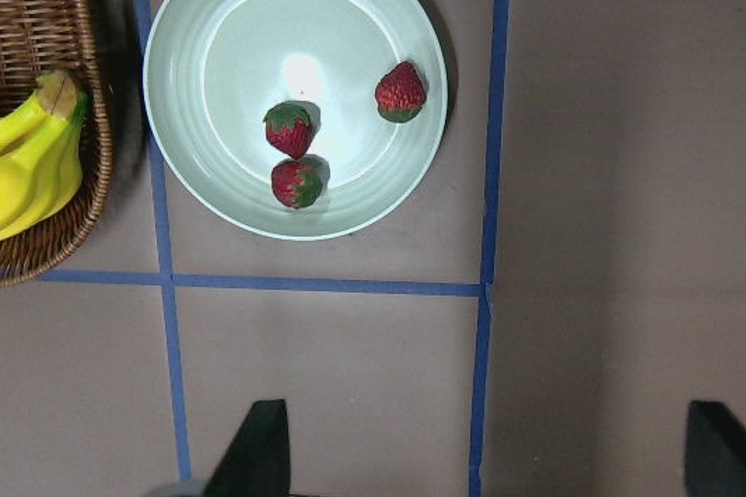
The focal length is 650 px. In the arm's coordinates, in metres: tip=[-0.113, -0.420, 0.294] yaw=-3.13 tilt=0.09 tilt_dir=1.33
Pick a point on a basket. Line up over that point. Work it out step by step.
Basket: pixel (24, 80)
Spot straight below the gripper: (448, 204)
Offset right in the picture ≈ -0.291 m
Offset up in the picture ≈ 0.093 m
Picture right, in the arm's axes = (cos(yaw), sin(yaw)) = (cos(-3.13), sin(-3.13)) = (-1.000, -0.012)
Picture up, in the arm's axes = (-sin(yaw), cos(yaw)) = (0.012, -1.000)
Move = offset right · picture right + offset up · picture up = -0.291 · (-1.000, -0.012) + 0.093 · (0.012, -1.000) = (0.292, -0.090) m
New position = tip + move = (-0.113, -0.420) + (0.292, -0.090) = (0.179, -0.510) m
Distance to move = √(0.292² + (-0.090)²) = 0.306 m
Lined up before the move (within 0.02 m)? 0.306 ≥ 0.02, so no
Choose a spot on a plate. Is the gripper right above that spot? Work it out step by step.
Plate: pixel (249, 25)
Spot straight below the gripper: (448, 204)
Offset right in the picture ≈ -0.131 m
Offset up in the picture ≈ 0.125 m
Picture right, in the arm's axes = (cos(yaw), sin(yaw)) = (cos(-3.13), sin(-3.13)) = (-1.000, -0.012)
Picture up, in the arm's axes = (-sin(yaw), cos(yaw)) = (0.012, -1.000)
Move = offset right · picture right + offset up · picture up = -0.131 · (-1.000, -0.012) + 0.125 · (0.012, -1.000) = (0.133, -0.123) m
New position = tip + move = (-0.113, -0.420) + (0.133, -0.123) = (0.020, -0.543) m
Distance to move = √(0.133² + (-0.123)²) = 0.181 m
Lined up (within 0.02 m)? 0.181 ≥ 0.02, so no
